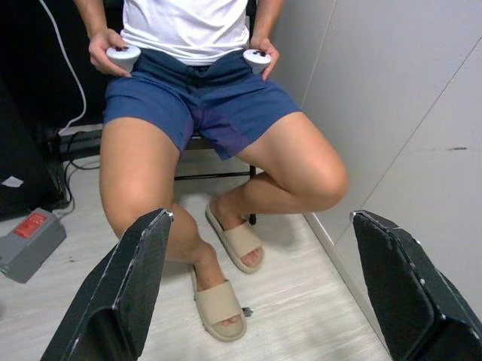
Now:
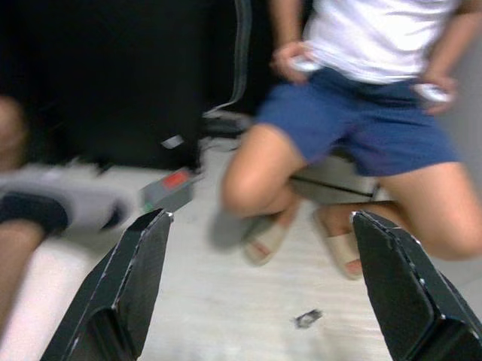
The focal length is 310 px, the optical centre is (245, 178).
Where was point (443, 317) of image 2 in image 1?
on the gripper
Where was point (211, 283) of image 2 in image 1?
hidden
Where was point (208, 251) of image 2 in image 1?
hidden
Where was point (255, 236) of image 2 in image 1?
hidden
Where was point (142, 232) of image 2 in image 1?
on the gripper
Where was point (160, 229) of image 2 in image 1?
on the gripper
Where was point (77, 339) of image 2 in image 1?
on the gripper
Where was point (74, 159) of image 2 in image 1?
out of view
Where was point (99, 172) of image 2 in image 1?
out of view
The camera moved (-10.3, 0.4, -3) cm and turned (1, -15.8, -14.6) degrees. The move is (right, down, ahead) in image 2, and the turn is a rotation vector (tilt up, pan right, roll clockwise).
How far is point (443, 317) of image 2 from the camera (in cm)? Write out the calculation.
In image 1: it moves with the camera, so can't triangulate
Depth by eye: about 6.5 cm
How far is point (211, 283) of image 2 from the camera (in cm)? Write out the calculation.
In image 1: hidden, so can't triangulate
Depth by eye: about 89.6 cm
